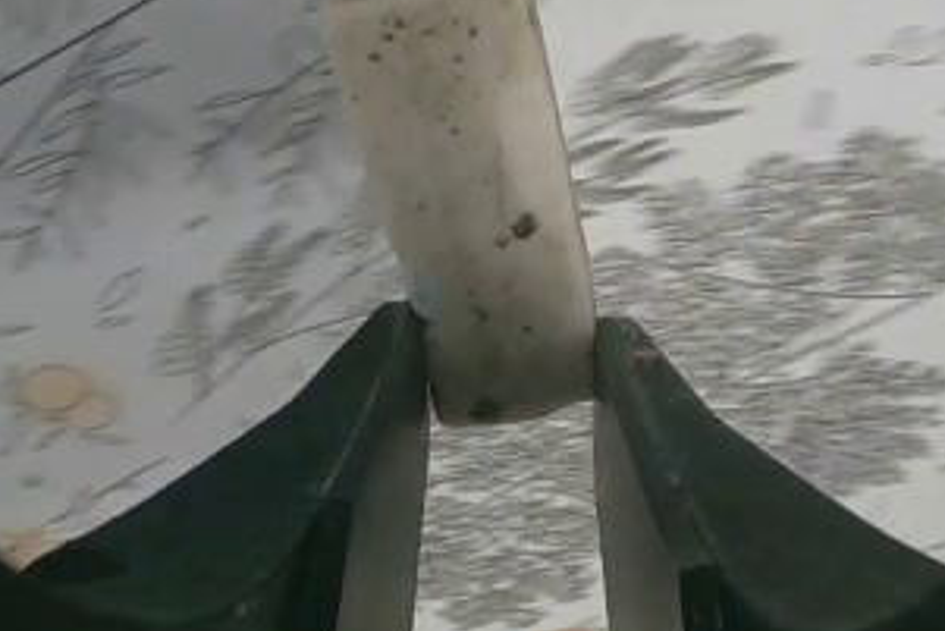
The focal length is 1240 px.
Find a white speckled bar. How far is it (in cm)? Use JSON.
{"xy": [434, 36], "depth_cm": 12.1}
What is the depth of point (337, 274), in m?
0.190
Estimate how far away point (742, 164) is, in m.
0.197
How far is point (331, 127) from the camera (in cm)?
17.4
